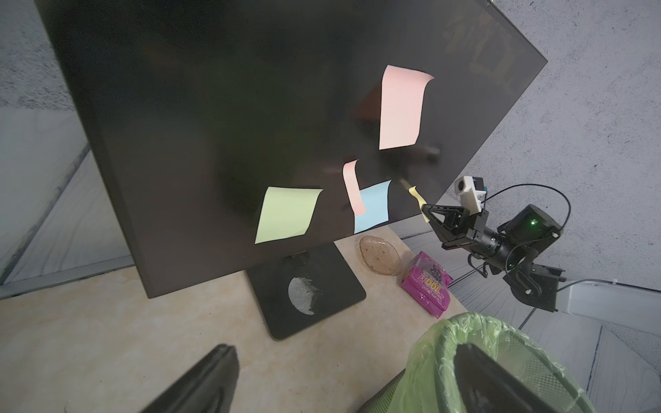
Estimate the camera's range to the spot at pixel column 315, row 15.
Maybe 0.164 m.

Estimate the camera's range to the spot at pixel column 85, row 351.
Maybe 0.314 m.

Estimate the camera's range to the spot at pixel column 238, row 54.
Maybe 0.155 m.

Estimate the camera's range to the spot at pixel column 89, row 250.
Maybe 0.372 m.

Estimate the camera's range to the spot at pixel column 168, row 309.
Maybe 0.386 m.

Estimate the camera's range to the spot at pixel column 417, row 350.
Maybe 0.266 m.

